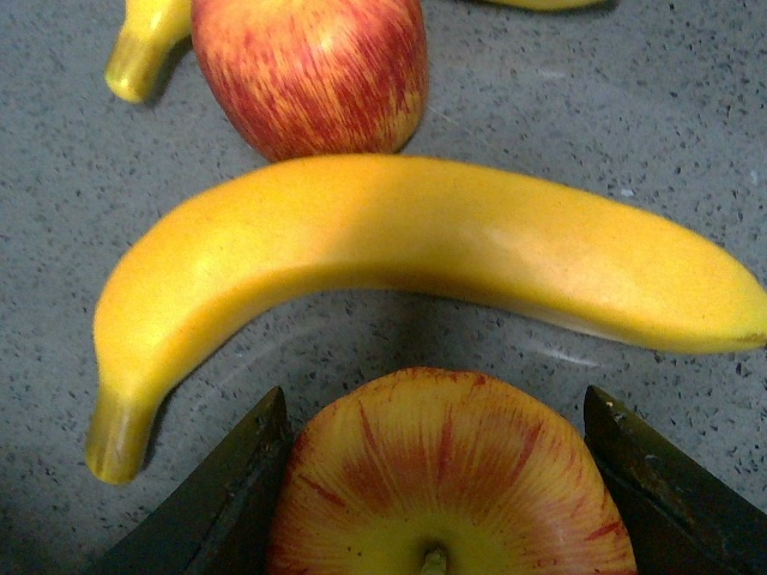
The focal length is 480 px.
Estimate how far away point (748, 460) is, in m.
0.133
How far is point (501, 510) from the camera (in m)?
0.070
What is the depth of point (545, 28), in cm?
18.0
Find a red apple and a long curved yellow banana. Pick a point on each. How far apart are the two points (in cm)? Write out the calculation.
Red apple: pixel (309, 77), depth ≈ 12.0 cm
Long curved yellow banana: pixel (553, 252), depth ≈ 11.8 cm
Difference in the image plane ≈ 7.5 cm
Depth difference = 12.0 - 11.8 = 0.2 cm
Straight-line distance = sqrt(difference in the image plane^2 + depth difference^2) = sqrt(7.5^2 + 0.2^2) = 7.5 cm
